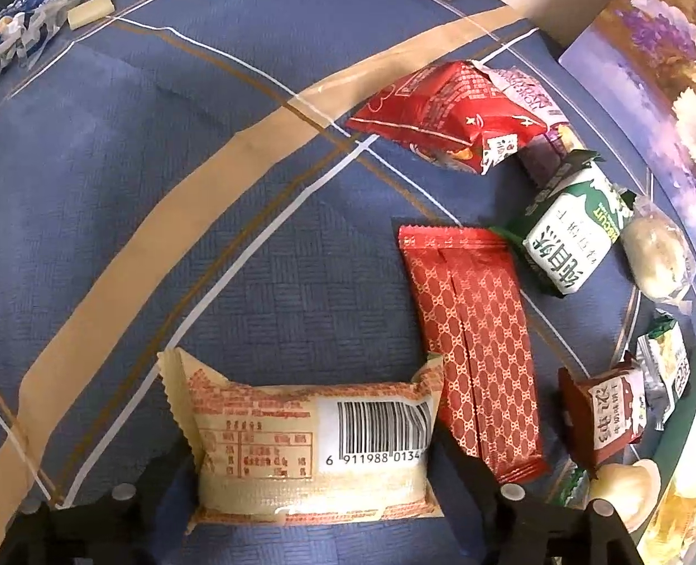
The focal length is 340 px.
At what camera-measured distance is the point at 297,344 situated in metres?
0.123

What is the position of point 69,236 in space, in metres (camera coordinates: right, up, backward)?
(-0.120, 0.026, -0.113)

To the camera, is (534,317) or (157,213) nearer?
(157,213)

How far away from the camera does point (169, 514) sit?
0.195 feet

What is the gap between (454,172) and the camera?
16.6 cm

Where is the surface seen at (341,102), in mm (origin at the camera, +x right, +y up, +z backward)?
(-1, 95, -163)

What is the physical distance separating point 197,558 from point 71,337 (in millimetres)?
103

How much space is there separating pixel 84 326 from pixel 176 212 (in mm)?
60

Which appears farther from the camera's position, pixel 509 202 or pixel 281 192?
pixel 509 202

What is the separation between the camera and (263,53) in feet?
0.539

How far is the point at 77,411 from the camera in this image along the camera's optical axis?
0.313 feet

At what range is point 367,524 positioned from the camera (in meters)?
0.109

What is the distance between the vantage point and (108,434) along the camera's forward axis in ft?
0.317

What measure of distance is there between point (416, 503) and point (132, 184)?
17.0 cm

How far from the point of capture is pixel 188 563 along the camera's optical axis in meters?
0.088

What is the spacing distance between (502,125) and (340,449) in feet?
0.485

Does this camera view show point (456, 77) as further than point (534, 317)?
No

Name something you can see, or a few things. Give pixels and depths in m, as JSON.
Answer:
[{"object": "red patterned pack", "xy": [473, 353], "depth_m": 0.131}, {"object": "cream snack pack", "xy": [311, 443], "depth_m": 0.087}, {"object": "blue plaid counter", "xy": [93, 231], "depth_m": 0.116}]
